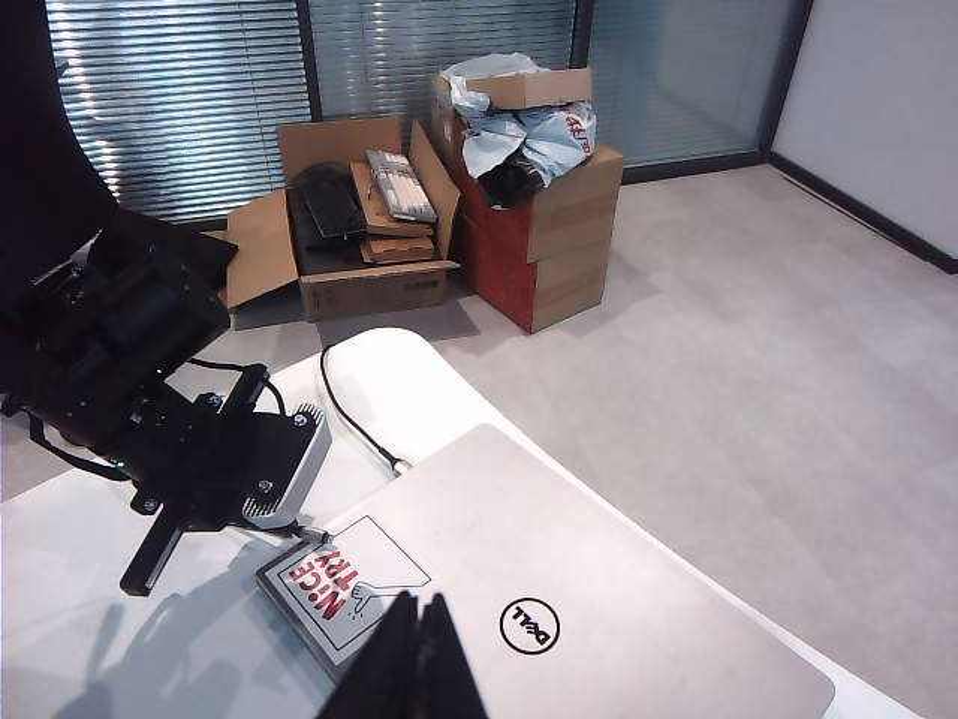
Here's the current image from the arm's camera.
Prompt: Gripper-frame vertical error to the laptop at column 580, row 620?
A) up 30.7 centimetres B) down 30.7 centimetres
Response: B

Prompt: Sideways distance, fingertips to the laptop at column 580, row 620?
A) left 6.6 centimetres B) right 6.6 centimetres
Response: B

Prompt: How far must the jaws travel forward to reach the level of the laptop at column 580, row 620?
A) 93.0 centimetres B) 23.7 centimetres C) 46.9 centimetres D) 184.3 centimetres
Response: B

